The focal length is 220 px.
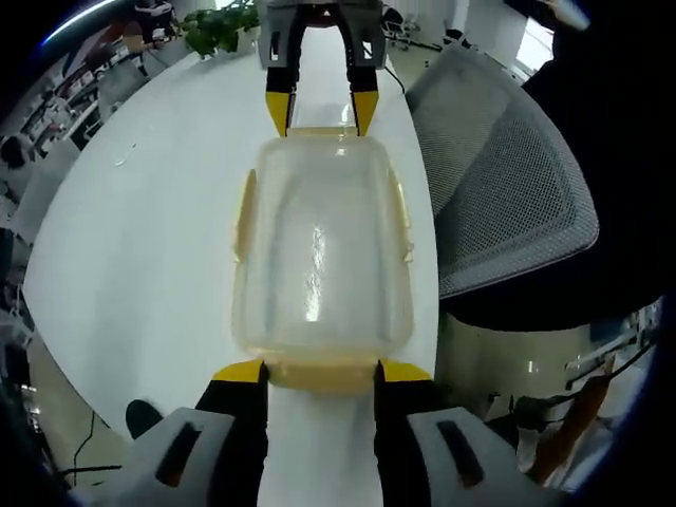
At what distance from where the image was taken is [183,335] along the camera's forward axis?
18.7 centimetres

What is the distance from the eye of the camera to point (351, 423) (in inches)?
6.16

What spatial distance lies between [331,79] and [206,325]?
0.51 meters

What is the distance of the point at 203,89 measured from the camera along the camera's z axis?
42.6 cm

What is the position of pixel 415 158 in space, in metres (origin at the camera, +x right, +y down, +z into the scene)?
(0.111, -0.132, 0.266)

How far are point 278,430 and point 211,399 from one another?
13.4 cm

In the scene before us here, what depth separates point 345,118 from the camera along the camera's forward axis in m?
0.30

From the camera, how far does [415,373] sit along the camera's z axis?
90 mm

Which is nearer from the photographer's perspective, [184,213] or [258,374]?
[258,374]

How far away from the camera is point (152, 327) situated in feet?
0.62

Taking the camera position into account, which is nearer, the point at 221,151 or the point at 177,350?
the point at 177,350

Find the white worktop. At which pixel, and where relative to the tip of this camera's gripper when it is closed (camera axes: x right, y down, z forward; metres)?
(147, 244), offset (-0.254, -0.068, 0.106)

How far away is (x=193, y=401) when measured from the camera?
0.16 m

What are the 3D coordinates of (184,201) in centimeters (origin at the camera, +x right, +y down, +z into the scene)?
(-20.5, -7.7, 25.3)

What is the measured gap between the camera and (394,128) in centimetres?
29.4

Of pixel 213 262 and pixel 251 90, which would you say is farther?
pixel 251 90

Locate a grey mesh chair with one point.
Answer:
(508, 180)

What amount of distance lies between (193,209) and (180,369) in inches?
7.66

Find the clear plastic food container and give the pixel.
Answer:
(320, 262)

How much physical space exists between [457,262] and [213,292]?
0.858ft
